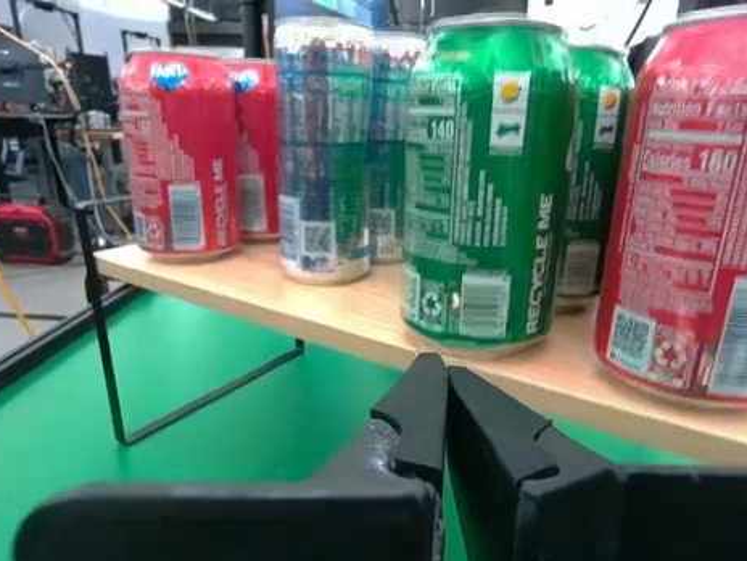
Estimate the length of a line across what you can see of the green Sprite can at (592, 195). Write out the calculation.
True size ~ 12.3 cm
Endpoints: (584, 307), (603, 45)
Size in the image = sqrt((603 - 584)**2 + (307 - 45)**2) = 263 px
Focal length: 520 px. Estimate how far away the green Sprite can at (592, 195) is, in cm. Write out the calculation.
Distance = focal length * true size / size in the image = 520 * 12.3 / 263 = 24.3 cm
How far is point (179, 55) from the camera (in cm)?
29.7
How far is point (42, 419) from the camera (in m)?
0.426
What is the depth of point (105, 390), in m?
0.473
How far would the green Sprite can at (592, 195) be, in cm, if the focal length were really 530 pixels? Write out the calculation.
Distance = focal length * true size / size in the image = 530 * 12.3 / 263 = 24.8 cm
